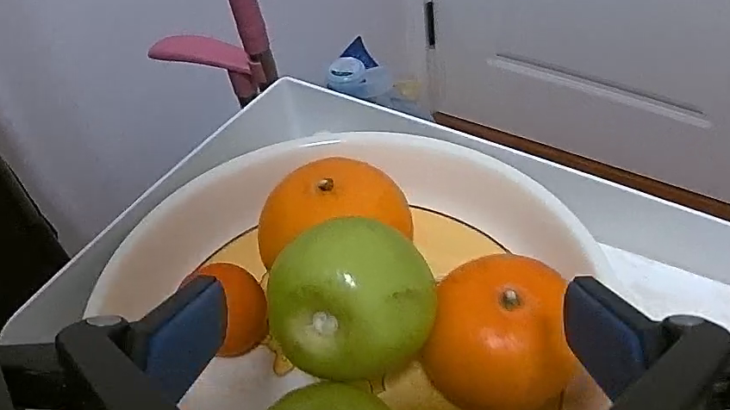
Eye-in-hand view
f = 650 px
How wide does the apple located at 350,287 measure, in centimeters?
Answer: approximately 5.2 cm
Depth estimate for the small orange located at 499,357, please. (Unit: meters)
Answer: approximately 0.198 m
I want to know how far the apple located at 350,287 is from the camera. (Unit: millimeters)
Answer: approximately 184 mm
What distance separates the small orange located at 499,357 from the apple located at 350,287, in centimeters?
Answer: approximately 5.6 cm
